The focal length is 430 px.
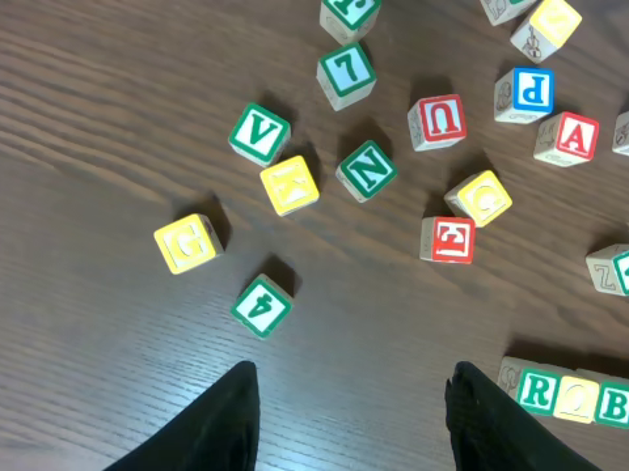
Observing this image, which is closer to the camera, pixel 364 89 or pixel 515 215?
pixel 364 89

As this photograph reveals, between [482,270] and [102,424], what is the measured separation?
29.1 centimetres

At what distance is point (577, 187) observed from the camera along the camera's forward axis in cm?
31.5

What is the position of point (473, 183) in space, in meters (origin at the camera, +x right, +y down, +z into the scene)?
(0.108, -0.035, 0.281)

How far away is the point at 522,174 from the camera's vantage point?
0.313 meters

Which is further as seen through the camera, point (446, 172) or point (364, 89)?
point (446, 172)

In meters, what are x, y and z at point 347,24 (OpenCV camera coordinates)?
(0.022, -0.140, 0.279)

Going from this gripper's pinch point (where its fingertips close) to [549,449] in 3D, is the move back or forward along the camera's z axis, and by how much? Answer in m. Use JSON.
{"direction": "back", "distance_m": 0.036}

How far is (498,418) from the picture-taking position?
6.7cm

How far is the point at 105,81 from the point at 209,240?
13.7 cm

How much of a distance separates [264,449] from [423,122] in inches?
10.04

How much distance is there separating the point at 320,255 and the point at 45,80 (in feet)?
0.729

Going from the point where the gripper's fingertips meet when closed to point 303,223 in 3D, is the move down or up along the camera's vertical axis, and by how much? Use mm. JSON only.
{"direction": "up", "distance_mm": 43}

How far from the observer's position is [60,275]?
303mm

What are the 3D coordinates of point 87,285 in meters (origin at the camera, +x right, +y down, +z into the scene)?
(-0.154, 0.034, 0.303)

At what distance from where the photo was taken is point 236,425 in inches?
3.23

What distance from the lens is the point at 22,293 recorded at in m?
0.302

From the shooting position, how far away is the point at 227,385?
0.083 metres

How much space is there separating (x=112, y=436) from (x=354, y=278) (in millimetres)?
200

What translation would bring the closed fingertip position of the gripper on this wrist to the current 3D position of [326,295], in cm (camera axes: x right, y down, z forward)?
(0.2, 0.9, 21.3)

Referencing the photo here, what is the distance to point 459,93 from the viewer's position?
312mm

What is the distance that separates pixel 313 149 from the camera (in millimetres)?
309

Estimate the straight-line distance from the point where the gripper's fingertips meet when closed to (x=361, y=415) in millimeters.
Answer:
236

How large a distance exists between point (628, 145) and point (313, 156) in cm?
23.6
